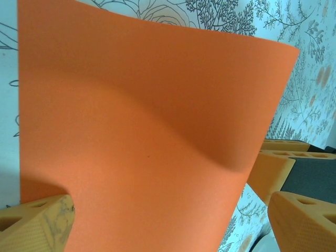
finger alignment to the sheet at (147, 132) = 0.01 m to the left and 0.02 m up.
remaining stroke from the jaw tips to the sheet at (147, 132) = 0.03 m.
